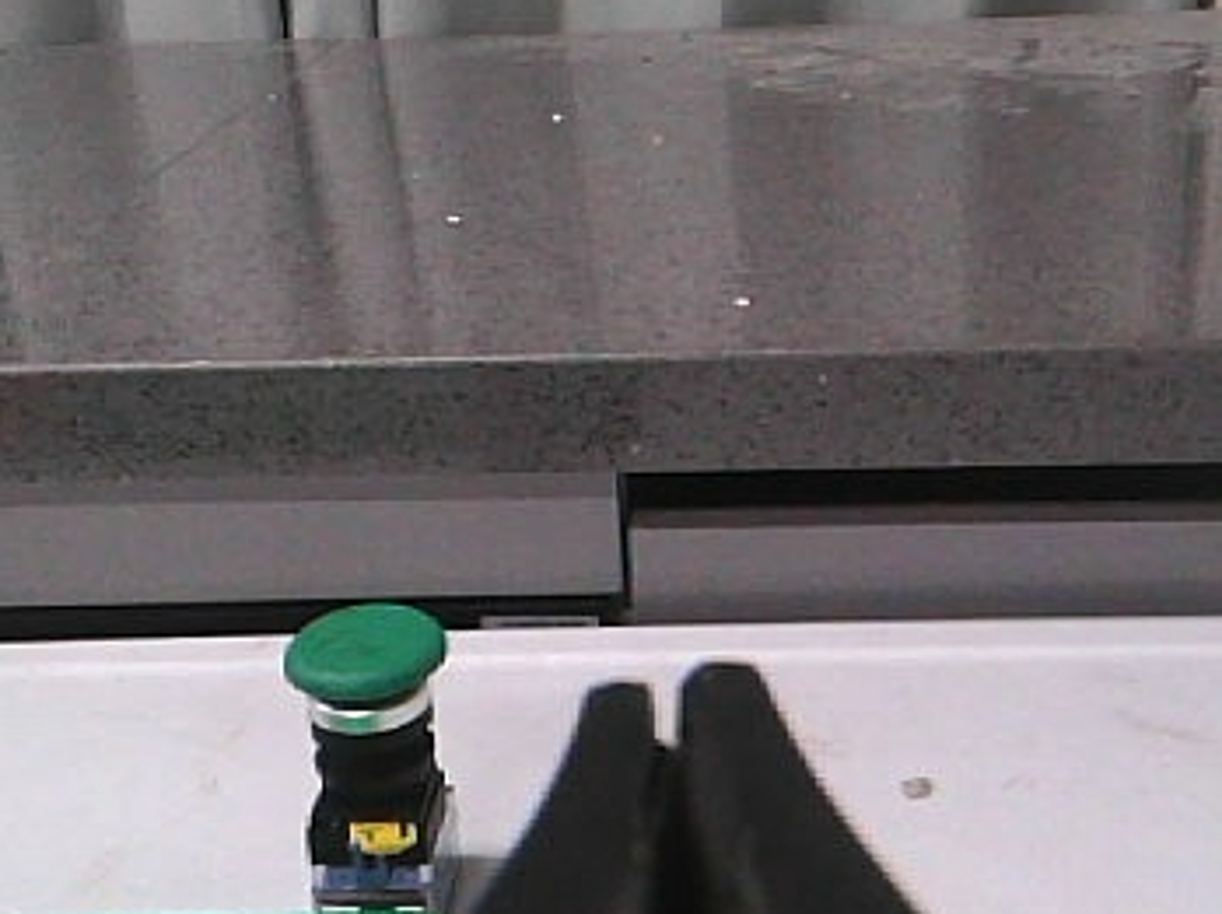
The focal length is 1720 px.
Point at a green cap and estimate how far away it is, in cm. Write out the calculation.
Pixel: (372, 653)
Endpoints: (288, 653), (442, 653)
Apparent size = 442 − 288 = 154 px
Actual size ≈ 3.7 cm
Depth = focal length × actual size ÷ apparent size = 1720 × 3.7 ÷ 154 = 41.3 cm
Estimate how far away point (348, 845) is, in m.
0.42
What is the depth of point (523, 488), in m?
0.57
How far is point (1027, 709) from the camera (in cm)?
51.7
